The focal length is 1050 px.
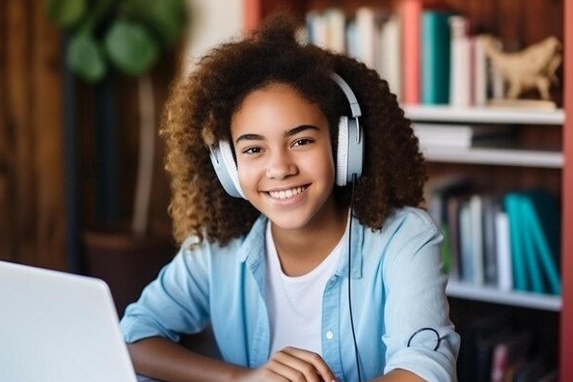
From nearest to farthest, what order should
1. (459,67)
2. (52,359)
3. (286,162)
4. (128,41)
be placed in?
(52,359) → (286,162) → (459,67) → (128,41)

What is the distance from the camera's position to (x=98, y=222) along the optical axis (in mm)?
3771

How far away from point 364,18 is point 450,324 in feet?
5.29

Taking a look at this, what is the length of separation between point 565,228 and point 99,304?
1761 millimetres

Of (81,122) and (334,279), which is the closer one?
(334,279)

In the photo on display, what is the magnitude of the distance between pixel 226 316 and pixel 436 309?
0.39 m

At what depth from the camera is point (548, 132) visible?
292 centimetres

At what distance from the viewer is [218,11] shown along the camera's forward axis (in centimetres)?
336

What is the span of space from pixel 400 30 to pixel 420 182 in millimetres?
1309

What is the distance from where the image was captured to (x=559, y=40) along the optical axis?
111 inches

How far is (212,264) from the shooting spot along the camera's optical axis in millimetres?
1672

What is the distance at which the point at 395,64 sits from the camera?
9.47ft

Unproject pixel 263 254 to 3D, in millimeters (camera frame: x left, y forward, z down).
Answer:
(36, 1642, 99)

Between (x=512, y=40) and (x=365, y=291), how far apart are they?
157 cm

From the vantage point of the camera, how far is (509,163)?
2.73 m

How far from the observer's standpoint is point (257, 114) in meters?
1.49

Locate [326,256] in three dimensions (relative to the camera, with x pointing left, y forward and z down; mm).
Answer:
(-61, 1602, 100)

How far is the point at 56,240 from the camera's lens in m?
3.69

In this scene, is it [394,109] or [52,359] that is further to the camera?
[394,109]

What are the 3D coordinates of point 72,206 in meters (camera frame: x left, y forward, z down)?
(0.74, 3.62, 0.05)

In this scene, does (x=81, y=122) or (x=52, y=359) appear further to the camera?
(x=81, y=122)

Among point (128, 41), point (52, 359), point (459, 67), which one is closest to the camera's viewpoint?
point (52, 359)

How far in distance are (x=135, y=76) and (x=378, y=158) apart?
7.22 ft
